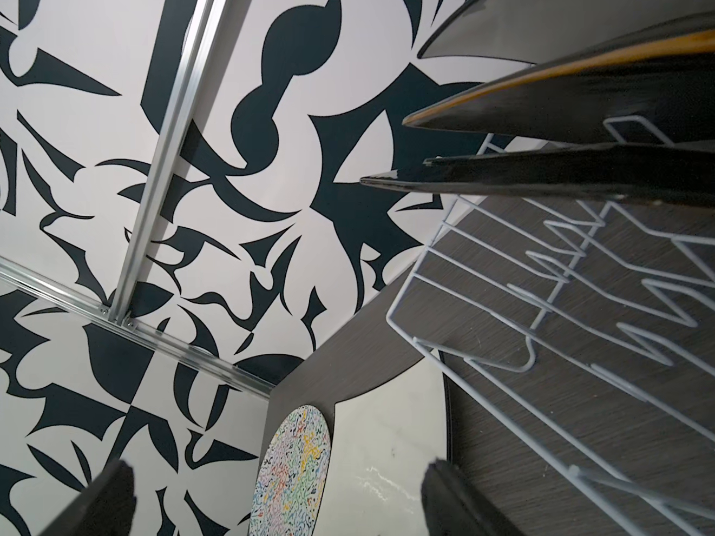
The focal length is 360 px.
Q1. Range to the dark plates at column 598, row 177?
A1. 4.7 in or so.

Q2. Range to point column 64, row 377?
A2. 24.3 in or so.

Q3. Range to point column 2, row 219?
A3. 22.4 in or so.

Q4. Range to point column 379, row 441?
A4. 17.9 in or so.

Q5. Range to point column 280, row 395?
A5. 31.6 in or so.

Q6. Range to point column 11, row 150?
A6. 19.1 in or so.

